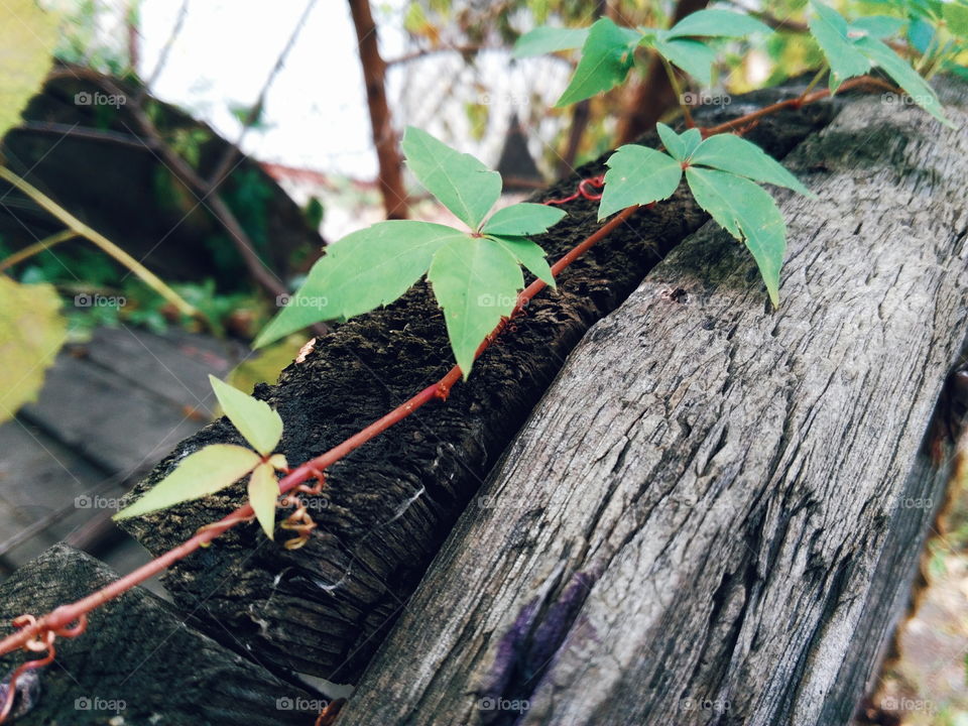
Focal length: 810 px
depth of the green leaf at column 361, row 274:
27.4 centimetres
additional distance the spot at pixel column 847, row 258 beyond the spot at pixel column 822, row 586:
6.1 centimetres
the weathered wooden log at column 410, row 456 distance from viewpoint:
28.6 centimetres
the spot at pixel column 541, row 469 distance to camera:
28.1 centimetres
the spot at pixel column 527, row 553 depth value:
26.1 centimetres
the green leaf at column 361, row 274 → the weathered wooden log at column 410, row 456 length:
6.6 centimetres
